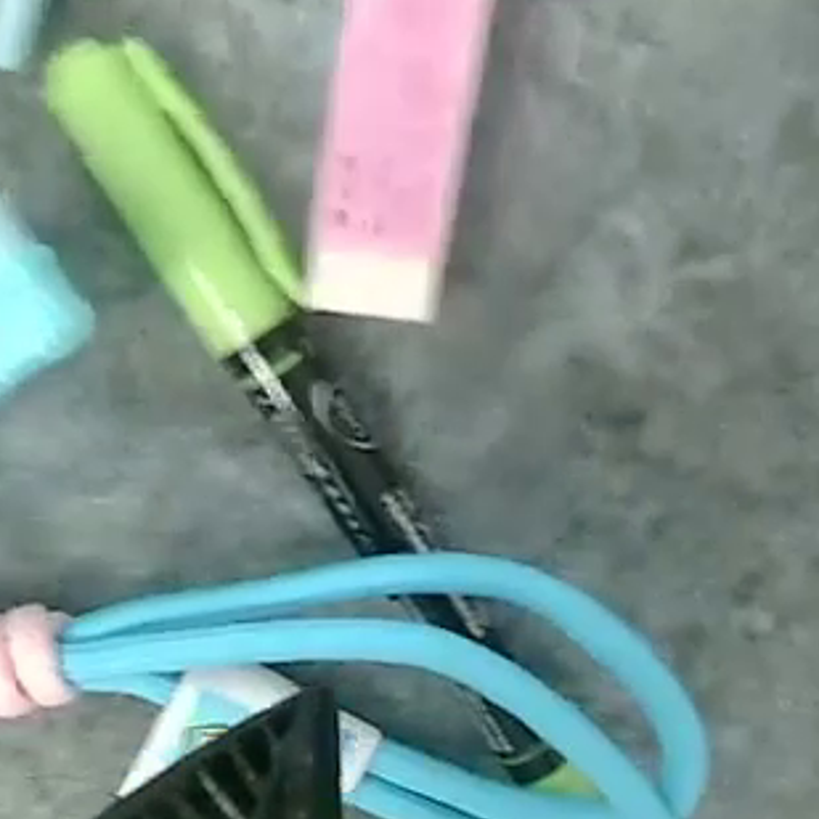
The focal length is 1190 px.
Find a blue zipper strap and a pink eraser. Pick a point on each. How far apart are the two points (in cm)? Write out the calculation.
Blue zipper strap: pixel (404, 642), depth ≈ 14.9 cm
Pink eraser: pixel (404, 102), depth ≈ 13.8 cm
Difference in the image plane ≈ 6.3 cm
Depth difference = 14.9 - 13.8 = 1.1 cm
Distance = √(difference in the image plane² + depth difference²) = √(6.3² + 1.1²) = 6.4 cm
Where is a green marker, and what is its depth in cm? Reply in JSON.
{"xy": [216, 250], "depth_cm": 14.5}
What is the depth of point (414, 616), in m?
0.162
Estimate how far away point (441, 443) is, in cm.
16.1
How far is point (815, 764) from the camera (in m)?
0.177
